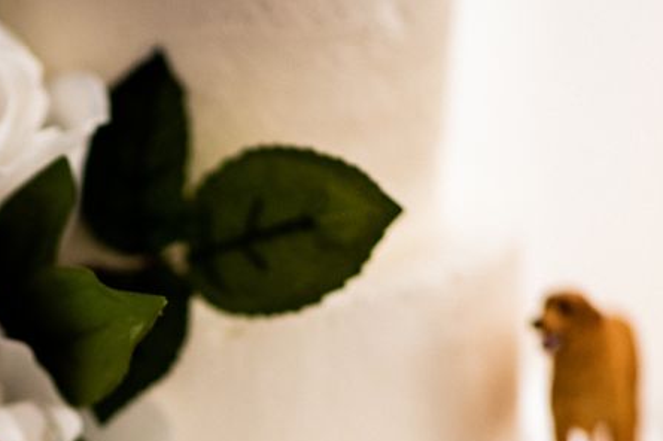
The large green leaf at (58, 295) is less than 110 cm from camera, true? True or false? True.
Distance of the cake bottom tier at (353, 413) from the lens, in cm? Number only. 67.8
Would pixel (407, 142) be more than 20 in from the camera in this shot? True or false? True.
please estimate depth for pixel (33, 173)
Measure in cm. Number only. 61.7
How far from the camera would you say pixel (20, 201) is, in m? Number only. 0.620
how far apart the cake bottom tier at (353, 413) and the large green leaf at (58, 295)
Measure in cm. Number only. 10.6
